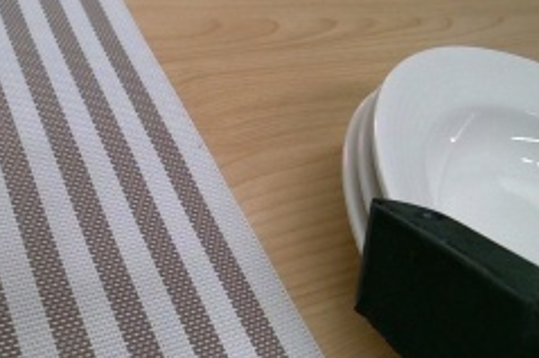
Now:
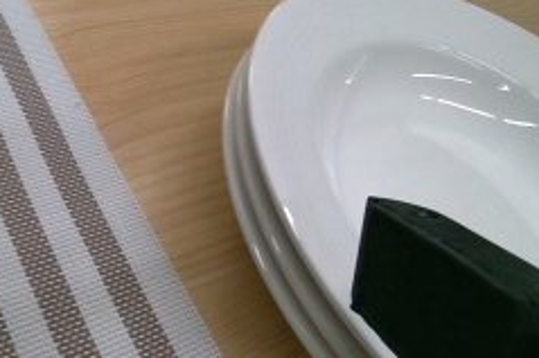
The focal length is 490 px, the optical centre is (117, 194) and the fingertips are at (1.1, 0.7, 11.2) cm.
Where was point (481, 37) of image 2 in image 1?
out of view
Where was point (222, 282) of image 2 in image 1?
[332, 312]
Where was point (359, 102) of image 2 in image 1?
[462, 159]
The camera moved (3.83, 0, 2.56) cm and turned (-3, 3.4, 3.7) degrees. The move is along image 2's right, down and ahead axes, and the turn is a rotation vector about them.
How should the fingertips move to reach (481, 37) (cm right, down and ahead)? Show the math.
In image 1: out of view, so can't triangulate
Estimated depth ≈ 21.6 cm
Right of the camera ≈ 16.3 cm
Down from the camera ≈ -7.1 cm
From the fingertips = (right, down, depth) - fingertips = (16.3, -7.1, 21.6) - (1.1, 0.7, 11.2) = (15.2, -7.8, 10.4) cm
If I closed now, would that point be between the fingertips? no
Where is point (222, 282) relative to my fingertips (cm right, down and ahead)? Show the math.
In image 1: (332, 312)
Lens distortion: small
With the camera's turn undone = (332, 312) rotated by (3, -3.4, -3.7) degrees = (302, 270)
Shift in x = 302 - 222 = 80 px
Pixels from centre = 302 - 117 = 185 px
Depth = (focal length · move right - pixels from centre · move ahead) / shift = (490 · 3.83 - 185 · 2.56) / 80 = (1876.7 - 473.6) / 80 = 1403.1 / 80 = 17.5 cm
Right of the camera = (x - centre x) · depth / focal length = (222 - 117) · 17.5 / 490 = 3.8 cm
Down from the camera = (y - centre y) · depth / focal length = (282 - 194) · 17.5 / 490 = 3.1 cm
From the fingertips = (right, down, depth) - fingertips = (3.8, 3.1, 17.5) - (1.1, 0.7, 11.2) = (2.7, 2.4, 6.3) cm
If I closed now, would that point be between the fingertips? no
